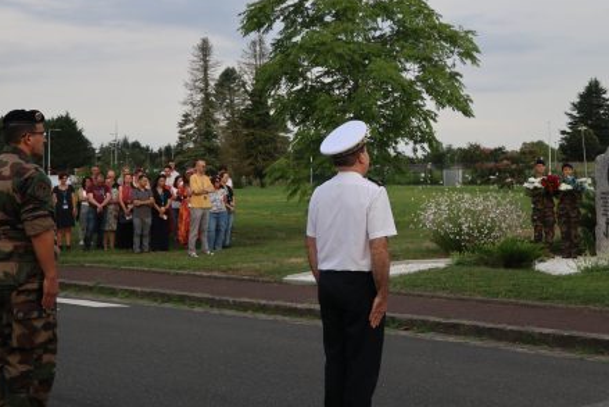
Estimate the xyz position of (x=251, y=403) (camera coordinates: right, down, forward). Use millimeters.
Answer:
(-374, 1471, 7482)

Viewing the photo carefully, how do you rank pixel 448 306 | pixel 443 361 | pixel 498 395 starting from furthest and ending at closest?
pixel 448 306 → pixel 443 361 → pixel 498 395

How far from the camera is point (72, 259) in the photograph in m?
21.1

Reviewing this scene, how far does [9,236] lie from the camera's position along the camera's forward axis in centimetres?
627

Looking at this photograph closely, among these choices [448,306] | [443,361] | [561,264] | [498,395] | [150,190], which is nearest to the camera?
[498,395]

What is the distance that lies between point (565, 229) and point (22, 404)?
12614mm

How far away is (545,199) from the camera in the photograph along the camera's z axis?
18489 mm

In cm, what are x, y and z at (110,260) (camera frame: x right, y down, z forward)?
(-384, 111, 2030)

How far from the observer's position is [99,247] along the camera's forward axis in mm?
24137

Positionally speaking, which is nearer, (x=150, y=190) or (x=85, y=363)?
(x=85, y=363)

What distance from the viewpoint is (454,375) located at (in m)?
8.32

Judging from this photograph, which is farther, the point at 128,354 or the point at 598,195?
the point at 598,195

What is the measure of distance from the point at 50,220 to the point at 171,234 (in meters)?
17.0

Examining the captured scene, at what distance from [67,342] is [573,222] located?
9.79 meters

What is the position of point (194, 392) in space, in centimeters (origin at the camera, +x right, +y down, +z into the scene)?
(-84, 147, 795)

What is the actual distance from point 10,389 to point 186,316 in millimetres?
6598

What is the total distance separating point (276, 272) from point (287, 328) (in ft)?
17.3

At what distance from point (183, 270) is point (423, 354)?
8952mm

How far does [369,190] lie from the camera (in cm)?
604

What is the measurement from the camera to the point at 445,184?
72.0 meters

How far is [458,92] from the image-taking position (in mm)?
26466

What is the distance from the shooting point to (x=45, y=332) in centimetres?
633

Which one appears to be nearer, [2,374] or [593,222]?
[2,374]
